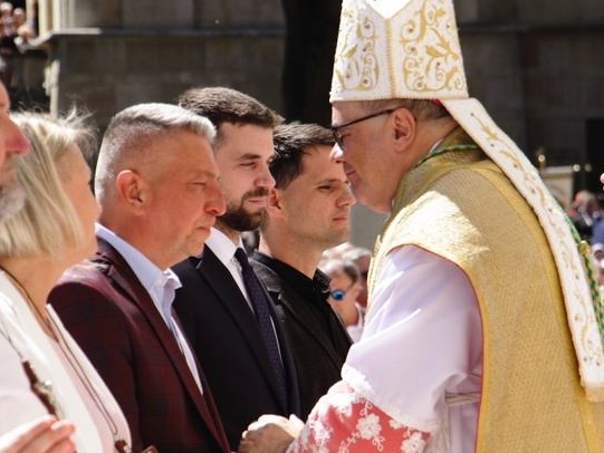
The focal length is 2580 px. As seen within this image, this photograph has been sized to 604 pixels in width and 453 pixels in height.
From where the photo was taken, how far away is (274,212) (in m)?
9.53

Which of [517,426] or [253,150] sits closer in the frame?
[517,426]

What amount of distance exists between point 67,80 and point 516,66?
7172 mm

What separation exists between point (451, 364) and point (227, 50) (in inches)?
1341

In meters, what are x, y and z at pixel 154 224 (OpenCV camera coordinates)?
(-0.40, 0.00, 7.06)

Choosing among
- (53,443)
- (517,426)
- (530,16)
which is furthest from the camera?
(530,16)

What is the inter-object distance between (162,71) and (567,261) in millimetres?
33661

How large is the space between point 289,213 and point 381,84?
2.33 m

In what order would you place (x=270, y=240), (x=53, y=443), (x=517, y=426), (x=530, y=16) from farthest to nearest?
(x=530, y=16) → (x=270, y=240) → (x=517, y=426) → (x=53, y=443)

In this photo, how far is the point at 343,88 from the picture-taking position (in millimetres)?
7439

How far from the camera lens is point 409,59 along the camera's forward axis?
7.22 metres

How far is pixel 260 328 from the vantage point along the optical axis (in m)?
8.22

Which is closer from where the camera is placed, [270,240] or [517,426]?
[517,426]

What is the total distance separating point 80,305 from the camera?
21.3 feet

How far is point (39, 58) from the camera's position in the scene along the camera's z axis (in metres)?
43.2

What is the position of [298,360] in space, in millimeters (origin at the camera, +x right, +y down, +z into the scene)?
(-11, 454, 8718)

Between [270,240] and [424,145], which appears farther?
[270,240]

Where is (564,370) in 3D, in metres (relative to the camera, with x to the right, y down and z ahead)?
(0.68, 0.37, 6.68)

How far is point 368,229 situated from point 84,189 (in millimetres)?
14316

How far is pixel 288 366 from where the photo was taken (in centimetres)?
836

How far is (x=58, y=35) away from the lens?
39.9 m

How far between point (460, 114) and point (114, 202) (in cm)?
99

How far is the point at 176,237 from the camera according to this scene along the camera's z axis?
7.08 m
